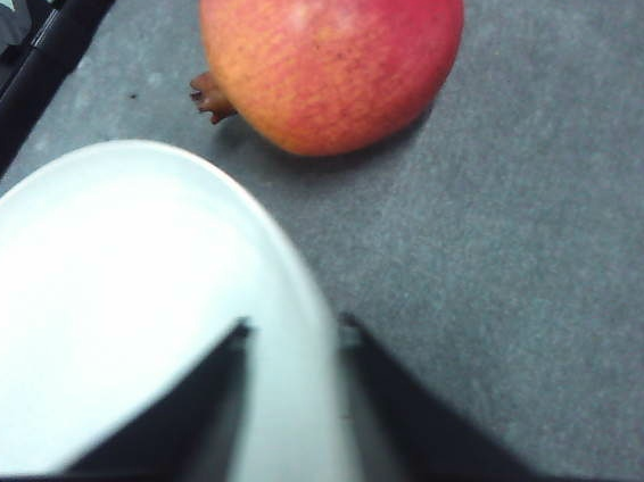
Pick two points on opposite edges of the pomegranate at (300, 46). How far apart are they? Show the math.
Real size ≈ 7.4 cm
Edges: (204, 46), (457, 46)
Size in pixels = 457 − 204 = 253 px
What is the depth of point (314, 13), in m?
0.13
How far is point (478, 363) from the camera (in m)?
0.15
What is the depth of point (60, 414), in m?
0.20
